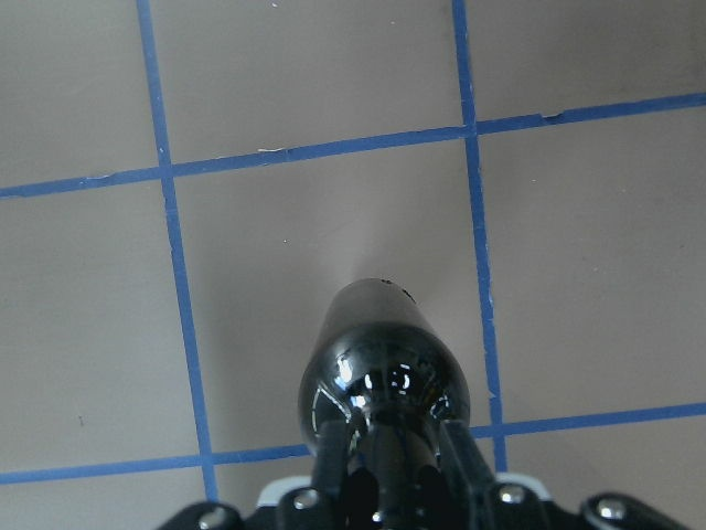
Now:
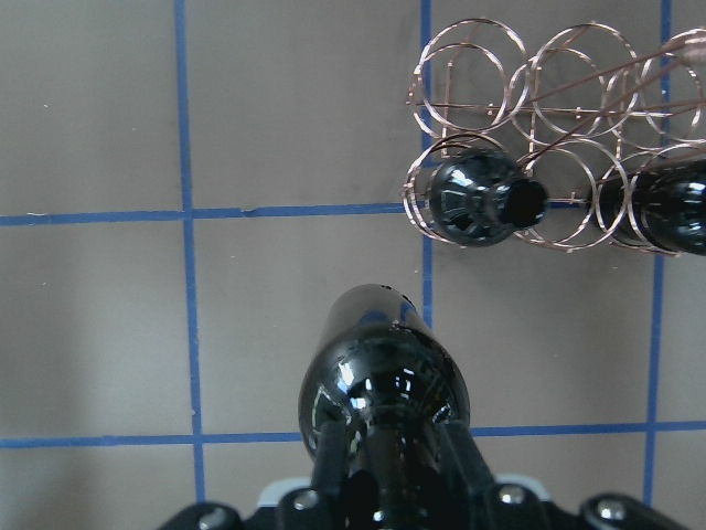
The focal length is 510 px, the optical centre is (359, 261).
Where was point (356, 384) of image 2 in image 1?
moved
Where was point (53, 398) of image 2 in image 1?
hidden
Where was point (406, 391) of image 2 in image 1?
moved
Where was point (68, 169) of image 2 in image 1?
[309, 86]
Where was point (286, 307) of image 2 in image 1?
[609, 242]
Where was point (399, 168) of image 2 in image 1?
out of view
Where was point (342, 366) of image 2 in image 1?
moved
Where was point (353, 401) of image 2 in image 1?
moved
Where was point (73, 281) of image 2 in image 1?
[322, 234]
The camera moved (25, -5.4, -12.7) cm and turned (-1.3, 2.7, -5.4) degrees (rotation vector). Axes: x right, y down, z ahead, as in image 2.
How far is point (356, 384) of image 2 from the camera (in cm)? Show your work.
Same point in image 1: it moved, so can't triangulate
Depth ≈ 19.4 cm
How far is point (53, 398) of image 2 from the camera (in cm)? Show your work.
Same point in image 1: hidden, so can't triangulate
Depth ≈ 53.7 cm
